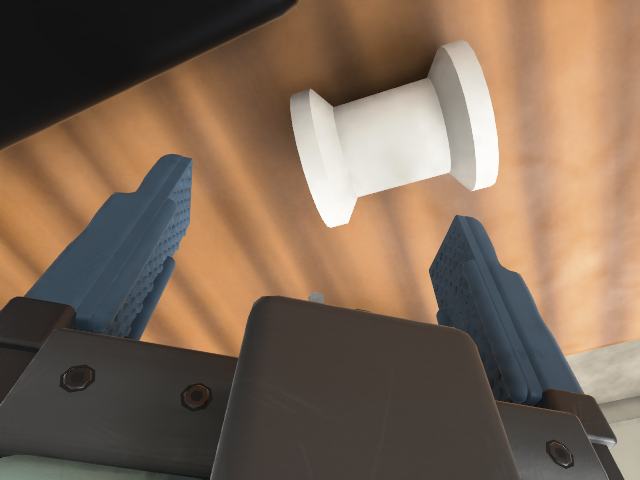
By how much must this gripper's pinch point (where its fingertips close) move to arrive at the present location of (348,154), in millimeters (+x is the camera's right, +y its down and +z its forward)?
(11, -26, 8)

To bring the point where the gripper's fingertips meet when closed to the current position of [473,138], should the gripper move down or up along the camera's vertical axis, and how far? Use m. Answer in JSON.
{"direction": "up", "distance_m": 0.028}

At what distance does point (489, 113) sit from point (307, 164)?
0.218 ft

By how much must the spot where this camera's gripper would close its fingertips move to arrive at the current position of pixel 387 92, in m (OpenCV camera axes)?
(0.027, -0.052, 0.013)

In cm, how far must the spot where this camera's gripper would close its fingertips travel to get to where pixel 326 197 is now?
1.1

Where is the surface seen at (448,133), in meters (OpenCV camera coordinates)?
(0.048, -0.040, 0.160)

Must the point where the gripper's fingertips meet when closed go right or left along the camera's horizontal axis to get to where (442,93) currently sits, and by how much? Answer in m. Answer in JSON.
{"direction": "right", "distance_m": 0.045}

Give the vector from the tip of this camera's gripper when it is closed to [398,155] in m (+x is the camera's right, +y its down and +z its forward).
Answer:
(0.030, -0.025, 0.007)

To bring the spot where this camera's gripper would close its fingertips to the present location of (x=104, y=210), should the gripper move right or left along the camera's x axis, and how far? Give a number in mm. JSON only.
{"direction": "left", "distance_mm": 57}

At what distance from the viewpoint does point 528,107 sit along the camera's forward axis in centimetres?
20.4

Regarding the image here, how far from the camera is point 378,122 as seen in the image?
16.4 centimetres

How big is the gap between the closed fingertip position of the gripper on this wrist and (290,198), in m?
0.079

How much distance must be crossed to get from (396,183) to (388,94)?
0.117 ft

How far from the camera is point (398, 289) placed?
273 millimetres

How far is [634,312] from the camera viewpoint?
0.930 ft

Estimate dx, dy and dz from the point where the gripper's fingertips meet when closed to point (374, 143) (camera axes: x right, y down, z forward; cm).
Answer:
(2.1, -2.9, 0.6)

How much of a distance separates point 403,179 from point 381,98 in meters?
0.033

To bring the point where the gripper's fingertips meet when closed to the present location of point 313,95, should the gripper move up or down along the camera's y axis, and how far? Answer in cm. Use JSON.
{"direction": "up", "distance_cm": 5.0}

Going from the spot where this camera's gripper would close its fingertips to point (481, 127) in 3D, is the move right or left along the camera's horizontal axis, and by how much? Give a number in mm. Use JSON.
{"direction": "right", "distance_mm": 57}

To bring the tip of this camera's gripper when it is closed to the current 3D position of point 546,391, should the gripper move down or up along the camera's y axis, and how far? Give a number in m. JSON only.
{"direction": "down", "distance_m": 0.042}
